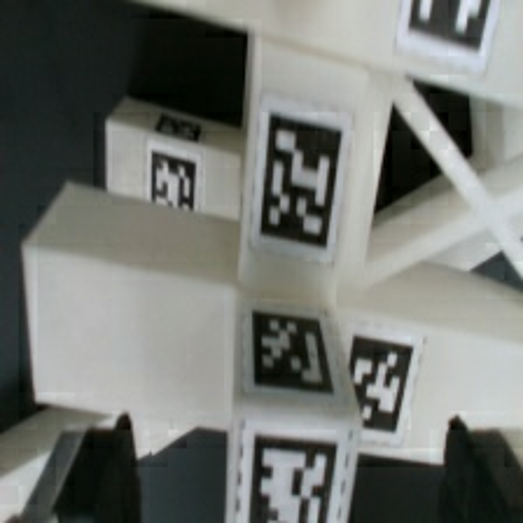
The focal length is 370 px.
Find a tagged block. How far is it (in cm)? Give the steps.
Location: (297, 421)
Endpoints: (234, 412), (358, 421)
Size in the image = √((358 − 234)² + (421 − 412)²) = 124 px
Physical size ≈ 2.8 cm
Depth = focal length × physical size ÷ size in the image = 370 × 2.8 ÷ 124 = 8.4 cm
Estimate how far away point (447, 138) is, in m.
0.104
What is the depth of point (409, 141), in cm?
20.2
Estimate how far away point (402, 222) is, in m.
0.117
